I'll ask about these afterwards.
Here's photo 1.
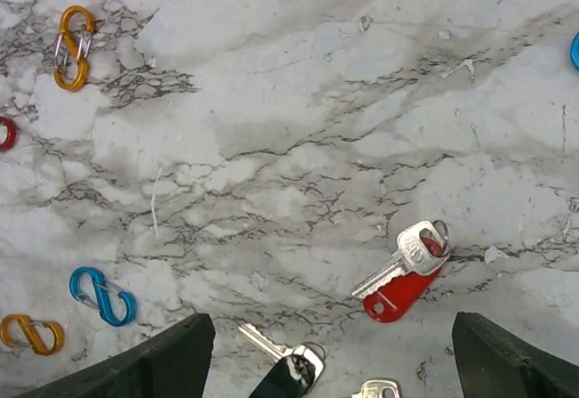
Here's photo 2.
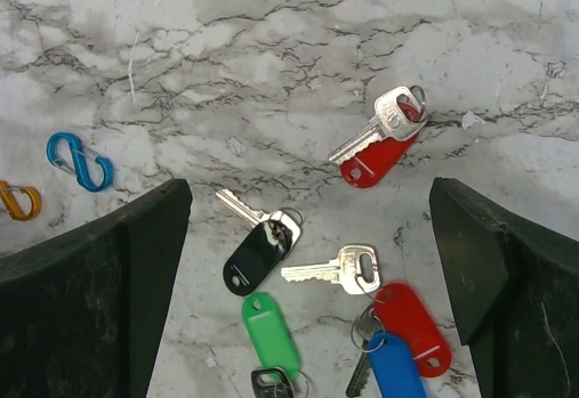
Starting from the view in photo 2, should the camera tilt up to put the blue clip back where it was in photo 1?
Yes.
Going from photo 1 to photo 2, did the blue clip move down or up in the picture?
Up.
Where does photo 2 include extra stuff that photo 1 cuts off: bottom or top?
Bottom.
